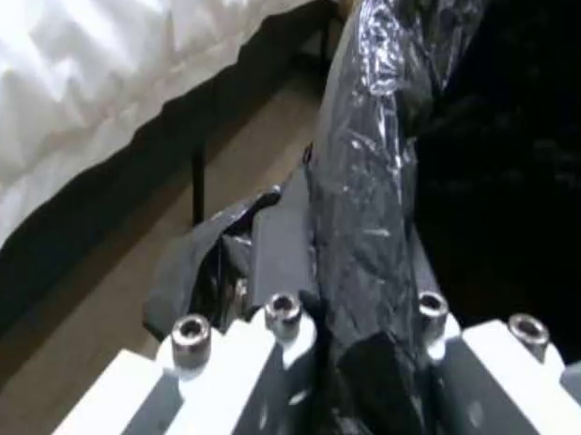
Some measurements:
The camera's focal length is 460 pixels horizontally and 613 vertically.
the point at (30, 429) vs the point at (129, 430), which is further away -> the point at (30, 429)
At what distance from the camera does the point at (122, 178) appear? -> 64.9 centimeters
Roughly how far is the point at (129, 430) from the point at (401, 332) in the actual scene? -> 5.1 centimeters
